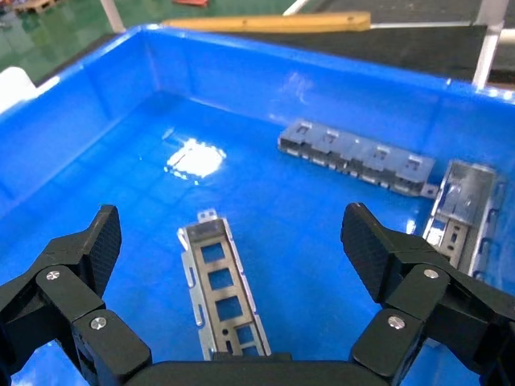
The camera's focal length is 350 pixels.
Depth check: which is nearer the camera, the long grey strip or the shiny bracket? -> The shiny bracket
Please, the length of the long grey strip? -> 4.7 inches
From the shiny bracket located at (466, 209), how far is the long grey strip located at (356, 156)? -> 3.3 inches
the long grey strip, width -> 1.4 inches
